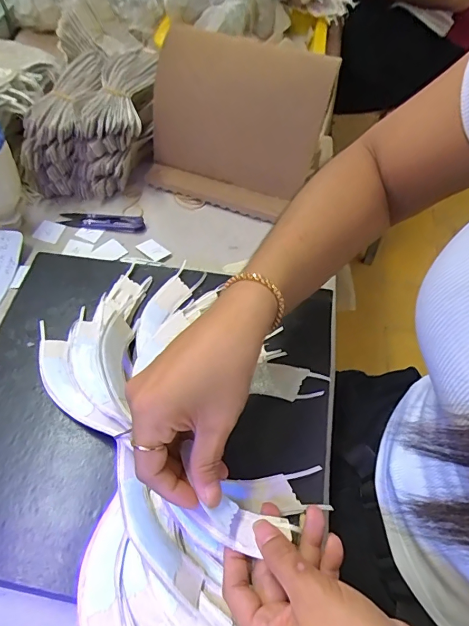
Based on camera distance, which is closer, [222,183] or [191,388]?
[191,388]

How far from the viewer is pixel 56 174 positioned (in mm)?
499

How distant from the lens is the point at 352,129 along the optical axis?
3.793ft

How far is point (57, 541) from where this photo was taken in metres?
0.268

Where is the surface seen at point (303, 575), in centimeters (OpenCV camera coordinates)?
(3.9, 14.8, 21.8)

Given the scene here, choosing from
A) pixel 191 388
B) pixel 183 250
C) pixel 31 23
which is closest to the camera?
pixel 191 388

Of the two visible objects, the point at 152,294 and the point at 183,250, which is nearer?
the point at 152,294

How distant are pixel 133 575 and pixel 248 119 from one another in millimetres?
459

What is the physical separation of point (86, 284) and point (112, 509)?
22.6cm

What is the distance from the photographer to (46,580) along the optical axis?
0.824ft

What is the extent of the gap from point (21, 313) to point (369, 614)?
36.3cm

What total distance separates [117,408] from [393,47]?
3.513ft

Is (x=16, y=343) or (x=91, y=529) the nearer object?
(x=91, y=529)

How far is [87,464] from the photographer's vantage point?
0.304 meters

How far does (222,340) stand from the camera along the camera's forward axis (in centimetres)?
24.2

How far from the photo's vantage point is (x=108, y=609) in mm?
238

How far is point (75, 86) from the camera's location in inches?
20.60

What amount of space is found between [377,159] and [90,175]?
315 mm

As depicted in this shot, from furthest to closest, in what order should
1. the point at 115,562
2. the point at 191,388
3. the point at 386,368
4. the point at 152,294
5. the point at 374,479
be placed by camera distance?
the point at 386,368 > the point at 152,294 > the point at 374,479 > the point at 115,562 > the point at 191,388

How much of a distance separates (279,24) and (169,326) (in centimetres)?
62.7

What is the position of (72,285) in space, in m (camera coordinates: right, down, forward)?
(-0.162, -0.025, 0.416)

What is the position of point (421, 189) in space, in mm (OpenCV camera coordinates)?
(138, -88, 348)

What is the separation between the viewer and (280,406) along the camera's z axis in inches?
13.78
